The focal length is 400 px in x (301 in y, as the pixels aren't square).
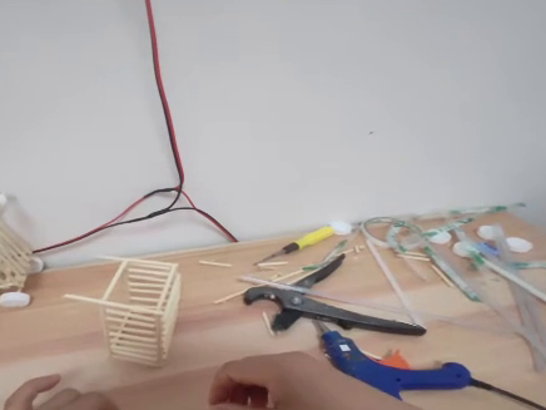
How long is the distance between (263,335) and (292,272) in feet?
0.402

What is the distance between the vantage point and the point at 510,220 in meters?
0.697

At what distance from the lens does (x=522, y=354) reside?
44.8 centimetres

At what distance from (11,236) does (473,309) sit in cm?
54.6

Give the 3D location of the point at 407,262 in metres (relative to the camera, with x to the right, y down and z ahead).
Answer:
(0.173, 0.106, 0.568)

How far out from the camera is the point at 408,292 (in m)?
0.517

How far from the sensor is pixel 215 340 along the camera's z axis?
406 mm

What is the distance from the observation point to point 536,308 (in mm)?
518

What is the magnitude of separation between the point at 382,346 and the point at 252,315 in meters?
0.141

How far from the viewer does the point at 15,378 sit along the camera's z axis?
0.328 metres

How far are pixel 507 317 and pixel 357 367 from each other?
0.725 ft

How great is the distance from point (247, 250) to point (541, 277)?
1.249 feet

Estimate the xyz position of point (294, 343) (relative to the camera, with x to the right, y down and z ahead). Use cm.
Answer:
(2.0, 19.6, 41.6)

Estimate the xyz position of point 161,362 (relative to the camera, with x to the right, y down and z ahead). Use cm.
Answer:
(-11.1, 20.9, 36.4)

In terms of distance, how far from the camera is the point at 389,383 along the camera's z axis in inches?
14.45

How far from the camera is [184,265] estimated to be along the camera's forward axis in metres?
0.509

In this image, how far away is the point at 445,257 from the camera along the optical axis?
585 mm
